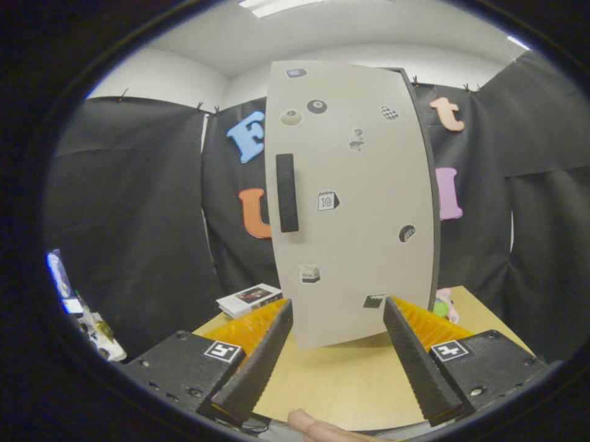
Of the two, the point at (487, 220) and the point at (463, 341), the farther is the point at (487, 220).
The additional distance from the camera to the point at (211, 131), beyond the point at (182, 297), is 222mm.
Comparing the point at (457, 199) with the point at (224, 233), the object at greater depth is the point at (224, 233).
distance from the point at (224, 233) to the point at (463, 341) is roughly 1214mm
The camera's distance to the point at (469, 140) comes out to 701mm.
